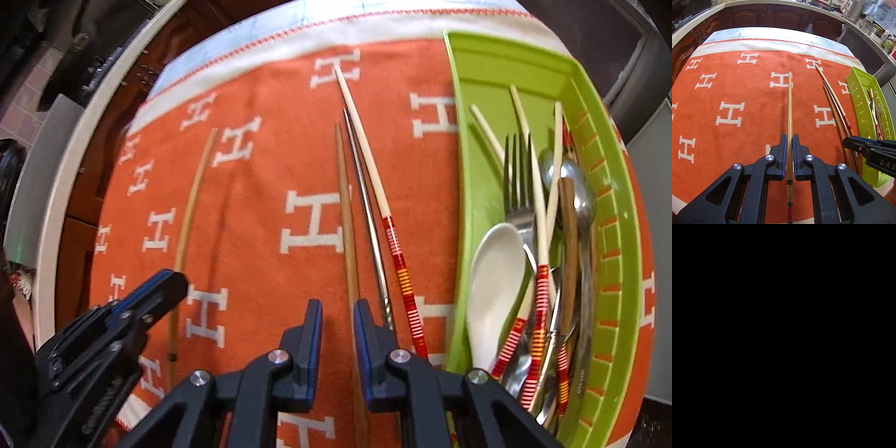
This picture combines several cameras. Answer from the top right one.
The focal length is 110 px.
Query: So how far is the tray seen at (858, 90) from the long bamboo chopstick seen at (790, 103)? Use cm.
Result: About 18.0 centimeters, straight-line.
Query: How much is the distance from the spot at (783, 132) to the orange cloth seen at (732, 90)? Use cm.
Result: Roughly 12.5 centimeters.
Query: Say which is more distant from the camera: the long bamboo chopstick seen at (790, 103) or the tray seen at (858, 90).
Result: It's the tray.
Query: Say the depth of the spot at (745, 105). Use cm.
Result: It's roughly 17.7 centimeters from the lens.
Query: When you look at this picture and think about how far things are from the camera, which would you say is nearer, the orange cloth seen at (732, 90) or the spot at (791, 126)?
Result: the spot at (791, 126)
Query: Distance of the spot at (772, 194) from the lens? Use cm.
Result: It's about 12.3 centimeters away.
